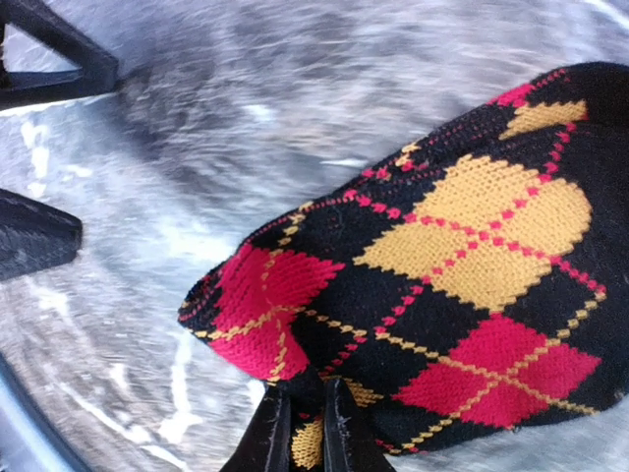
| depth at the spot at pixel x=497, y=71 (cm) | 7 |
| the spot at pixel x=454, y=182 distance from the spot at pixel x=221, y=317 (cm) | 6 |
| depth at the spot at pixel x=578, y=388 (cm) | 6 |
